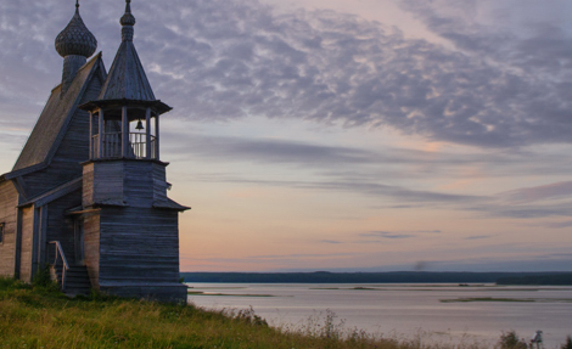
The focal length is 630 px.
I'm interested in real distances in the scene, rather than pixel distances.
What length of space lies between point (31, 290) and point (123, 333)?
38.6 ft

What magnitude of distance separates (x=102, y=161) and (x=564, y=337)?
1293 inches

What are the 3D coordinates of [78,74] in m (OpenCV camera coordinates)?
(-10.13, -4.83, 29.60)

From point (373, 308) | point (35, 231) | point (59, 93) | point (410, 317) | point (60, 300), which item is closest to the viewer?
point (60, 300)

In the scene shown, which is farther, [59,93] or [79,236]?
[59,93]

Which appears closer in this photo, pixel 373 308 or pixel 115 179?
pixel 115 179

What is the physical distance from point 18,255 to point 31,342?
1823 cm

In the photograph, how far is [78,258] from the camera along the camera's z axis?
24.6 m

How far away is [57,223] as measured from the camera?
25.1 meters

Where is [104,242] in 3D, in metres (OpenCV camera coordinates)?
(-6.58, 2.47, 22.38)

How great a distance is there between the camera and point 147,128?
929 inches

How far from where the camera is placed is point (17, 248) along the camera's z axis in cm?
2603

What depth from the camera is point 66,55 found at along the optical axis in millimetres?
31631

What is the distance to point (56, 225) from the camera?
25.0 m

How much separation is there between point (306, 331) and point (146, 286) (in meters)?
7.34

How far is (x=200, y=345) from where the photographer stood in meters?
12.2

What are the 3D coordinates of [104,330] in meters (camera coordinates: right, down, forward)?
(-3.59, 3.05, 12.31)

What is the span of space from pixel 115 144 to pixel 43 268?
5.62 metres

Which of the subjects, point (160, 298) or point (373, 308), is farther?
point (373, 308)

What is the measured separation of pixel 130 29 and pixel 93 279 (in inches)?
391

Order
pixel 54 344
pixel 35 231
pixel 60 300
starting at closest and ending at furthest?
pixel 54 344 < pixel 60 300 < pixel 35 231

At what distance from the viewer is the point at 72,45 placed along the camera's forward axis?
103 feet

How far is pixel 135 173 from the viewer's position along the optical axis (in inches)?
908
